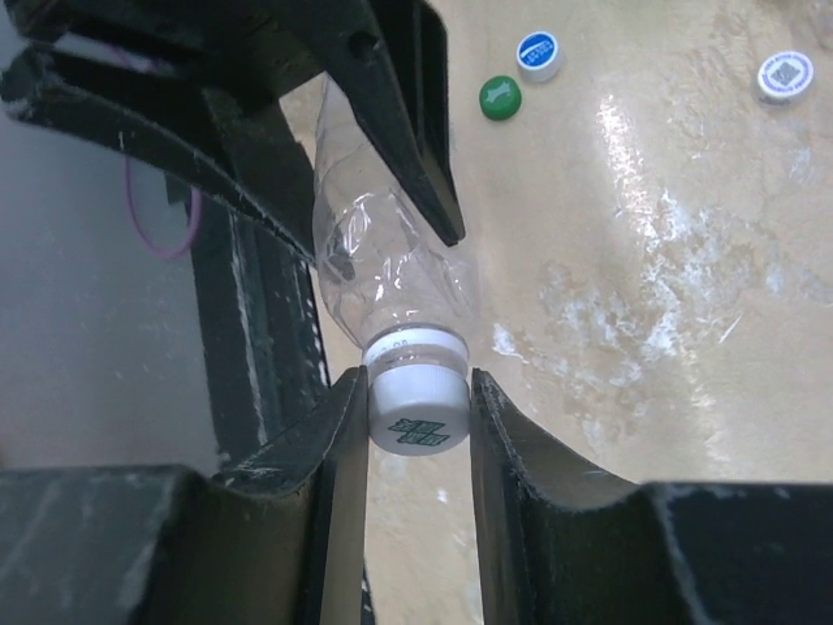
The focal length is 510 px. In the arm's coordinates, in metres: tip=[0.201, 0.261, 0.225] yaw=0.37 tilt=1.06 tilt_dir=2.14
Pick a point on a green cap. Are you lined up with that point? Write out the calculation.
Green cap: pixel (501, 98)
Going straight down, the gripper lands at: (526, 390)
Gap right in the image ~ -0.010 m
Gap up in the image ~ 0.207 m
Image right, in the arm's axes = (cos(yaw), sin(yaw)) = (cos(0.37), sin(0.37)) = (0.932, 0.362)
Image up, in the arm's axes = (-sin(yaw), cos(yaw)) = (-0.362, 0.932)
Move = gap right * image right + gap up * image up = -0.010 * (0.932, 0.362) + 0.207 * (-0.362, 0.932) = (-0.084, 0.189) m
Target = tip + move = (0.201, 0.261) + (-0.084, 0.189) = (0.117, 0.450) m
Length of the move = sqrt((-0.084)**2 + 0.189**2) = 0.207 m
Lined up (within 0.02 m)? 0.207 >= 0.02, so no
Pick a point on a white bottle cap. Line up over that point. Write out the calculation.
White bottle cap: pixel (539, 55)
Going straight down, the gripper lands at: (526, 390)
Gap right in the image ~ 0.018 m
Gap up in the image ~ 0.232 m
Image right, in the arm's axes = (cos(yaw), sin(yaw)) = (cos(0.37), sin(0.37)) = (0.932, 0.362)
Image up, in the arm's axes = (-sin(yaw), cos(yaw)) = (-0.362, 0.932)
Move = gap right * image right + gap up * image up = 0.018 * (0.932, 0.362) + 0.232 * (-0.362, 0.932) = (-0.067, 0.223) m
Target = tip + move = (0.201, 0.261) + (-0.067, 0.223) = (0.134, 0.484) m
Length of the move = sqrt((-0.067)**2 + 0.223**2) = 0.233 m
Lined up to begin with (within 0.02 m)? 0.233 >= 0.02, so no
